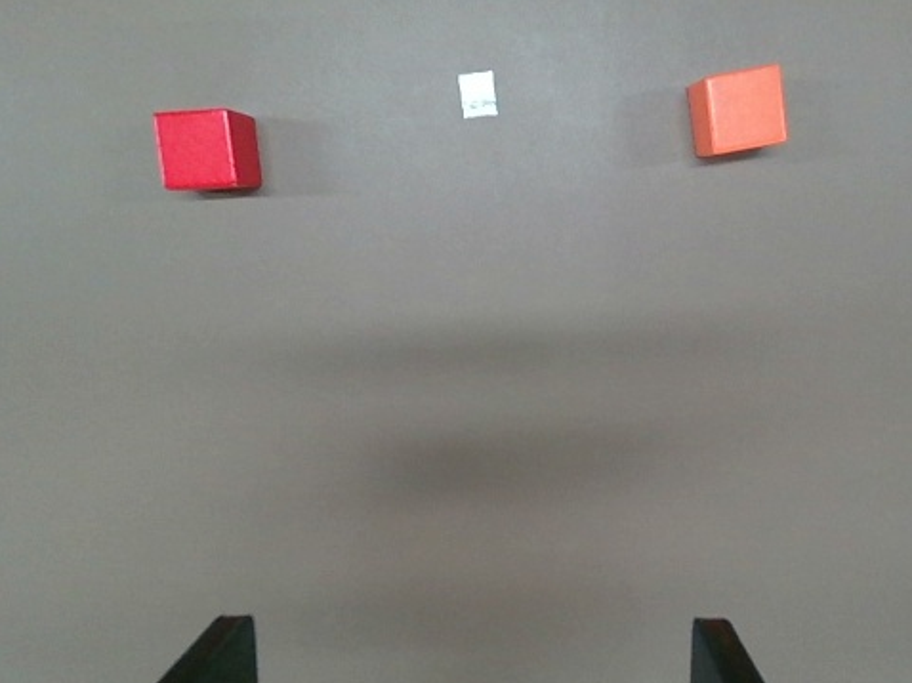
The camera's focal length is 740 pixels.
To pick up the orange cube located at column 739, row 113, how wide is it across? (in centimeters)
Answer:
6.4 cm.
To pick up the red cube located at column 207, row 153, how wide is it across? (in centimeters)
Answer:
6.3 cm.
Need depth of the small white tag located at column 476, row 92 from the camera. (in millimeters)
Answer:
516 mm.
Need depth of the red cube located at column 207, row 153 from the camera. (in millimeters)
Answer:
484 mm.
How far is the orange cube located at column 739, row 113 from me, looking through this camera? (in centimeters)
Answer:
47.9 cm.
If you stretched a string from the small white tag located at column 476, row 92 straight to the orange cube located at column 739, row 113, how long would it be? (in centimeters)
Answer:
17.9 cm.
